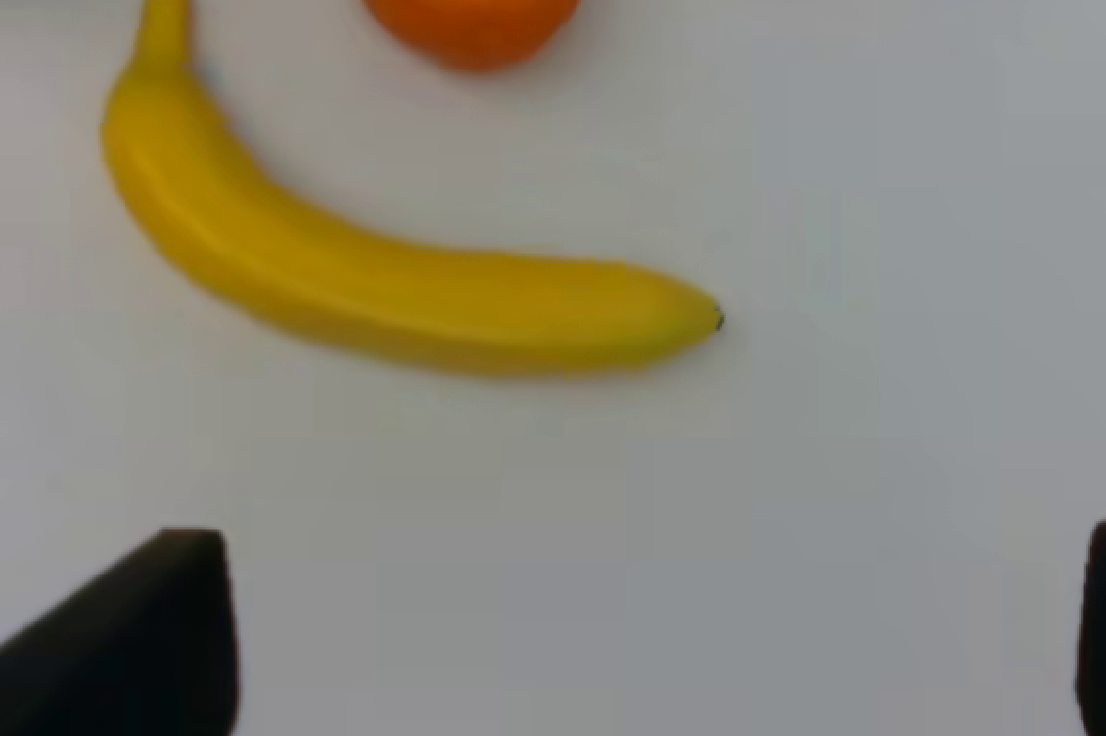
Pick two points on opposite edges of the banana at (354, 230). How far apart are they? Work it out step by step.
Real size ≈ 15.9 cm
Opposite edges: (112, 86), (592, 371)
Size in pixels = √((592 - 112)² + (371 - 86)²) = 558 px
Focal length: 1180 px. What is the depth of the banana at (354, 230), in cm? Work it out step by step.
Depth = focal length × real size / size in pixels = 1180 × 15.9 / 558 = 33.6 cm
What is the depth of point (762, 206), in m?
0.41
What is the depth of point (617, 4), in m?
0.41
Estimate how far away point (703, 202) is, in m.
0.41
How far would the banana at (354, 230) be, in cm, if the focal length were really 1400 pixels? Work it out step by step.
Depth = focal length × real size / size in pixels = 1400 × 15.9 / 558 = 39.9 cm
